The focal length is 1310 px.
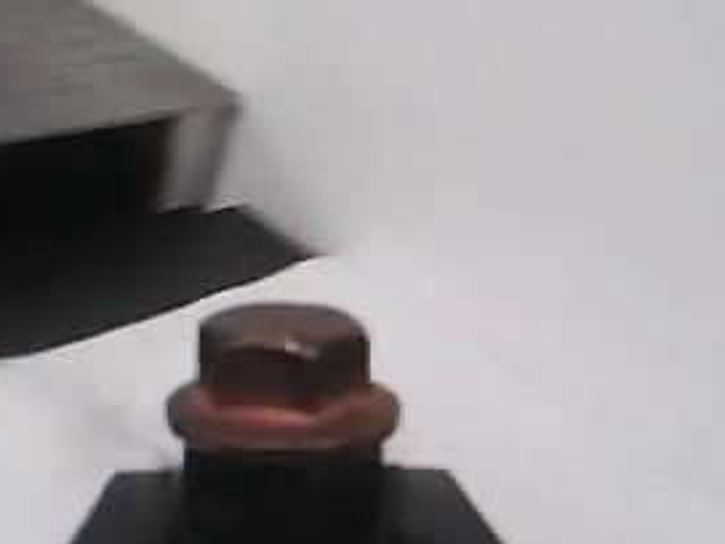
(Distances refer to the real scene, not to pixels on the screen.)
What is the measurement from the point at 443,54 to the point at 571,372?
0.16m

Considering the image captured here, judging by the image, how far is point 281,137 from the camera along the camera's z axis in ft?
2.18

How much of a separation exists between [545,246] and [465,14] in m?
0.11

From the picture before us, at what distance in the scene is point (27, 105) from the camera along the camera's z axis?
0.56 meters

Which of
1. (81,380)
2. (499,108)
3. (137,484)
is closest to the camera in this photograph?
(137,484)

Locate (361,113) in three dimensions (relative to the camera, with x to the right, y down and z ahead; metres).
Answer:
(-0.001, -0.077, 0.638)

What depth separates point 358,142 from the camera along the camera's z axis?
644mm

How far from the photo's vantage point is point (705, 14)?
0.55m

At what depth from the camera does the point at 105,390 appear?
1.608 feet

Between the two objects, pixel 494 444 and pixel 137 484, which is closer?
pixel 137 484

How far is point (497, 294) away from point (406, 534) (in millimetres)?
531

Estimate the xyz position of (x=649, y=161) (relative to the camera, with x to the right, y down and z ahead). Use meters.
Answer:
(0.123, -0.048, 0.577)

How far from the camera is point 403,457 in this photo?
53.1 centimetres

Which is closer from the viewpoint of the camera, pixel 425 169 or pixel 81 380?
pixel 81 380

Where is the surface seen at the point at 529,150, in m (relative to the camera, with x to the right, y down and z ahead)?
(0.075, -0.055, 0.600)

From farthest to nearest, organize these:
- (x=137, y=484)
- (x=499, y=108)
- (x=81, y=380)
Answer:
(x=499, y=108) → (x=81, y=380) → (x=137, y=484)

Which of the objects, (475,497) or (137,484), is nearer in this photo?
(137,484)

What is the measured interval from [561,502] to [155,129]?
24.1cm

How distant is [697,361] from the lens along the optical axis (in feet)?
1.94

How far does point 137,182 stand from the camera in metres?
0.61

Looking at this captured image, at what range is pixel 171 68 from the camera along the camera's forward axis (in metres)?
0.65

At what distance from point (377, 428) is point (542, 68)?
49.9 centimetres

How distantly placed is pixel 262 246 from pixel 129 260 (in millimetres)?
76
